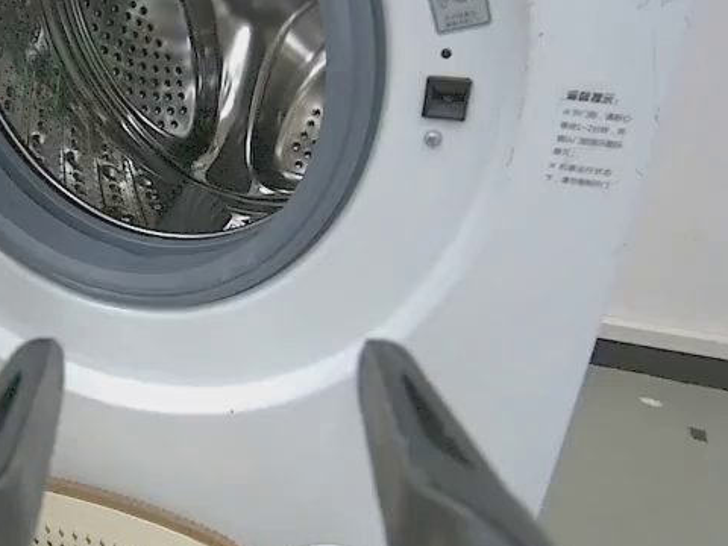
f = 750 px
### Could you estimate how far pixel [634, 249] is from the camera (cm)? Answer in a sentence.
Relative to the camera, pixel [634, 249] sits at a depth of 95.7 cm.

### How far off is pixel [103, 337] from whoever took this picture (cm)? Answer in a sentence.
Pixel [103, 337] appears at a camera distance of 53.2 cm.

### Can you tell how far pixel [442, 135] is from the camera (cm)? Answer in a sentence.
From the viewpoint of this photo, pixel [442, 135] is 41.9 cm away.

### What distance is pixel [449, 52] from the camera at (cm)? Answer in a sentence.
The z-distance from the camera to pixel [449, 52] is 39.8 cm.

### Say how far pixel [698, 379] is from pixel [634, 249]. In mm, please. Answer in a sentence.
The straight-line distance between pixel [698, 379] and pixel [634, 249] is 204 mm.

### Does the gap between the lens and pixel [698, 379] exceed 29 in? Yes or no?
yes

